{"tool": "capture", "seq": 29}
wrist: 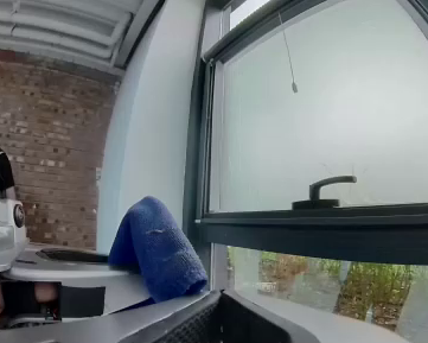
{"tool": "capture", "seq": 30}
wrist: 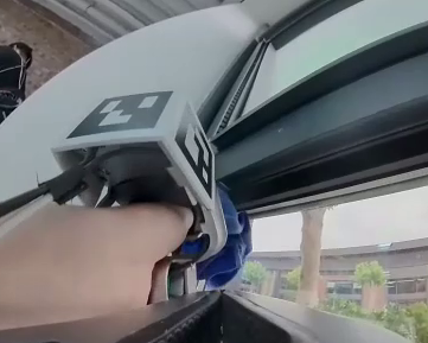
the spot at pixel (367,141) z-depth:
120 mm
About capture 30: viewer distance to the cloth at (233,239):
182 mm
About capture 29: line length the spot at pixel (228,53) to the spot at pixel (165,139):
497 mm
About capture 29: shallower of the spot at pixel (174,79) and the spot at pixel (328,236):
the spot at pixel (328,236)
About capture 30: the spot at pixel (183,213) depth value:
119 mm
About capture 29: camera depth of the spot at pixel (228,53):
776 mm
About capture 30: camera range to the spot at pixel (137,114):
110 mm
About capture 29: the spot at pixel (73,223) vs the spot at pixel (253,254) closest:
the spot at pixel (253,254)
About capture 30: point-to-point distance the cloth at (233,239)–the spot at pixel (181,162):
117 mm
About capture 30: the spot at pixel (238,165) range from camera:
197 mm
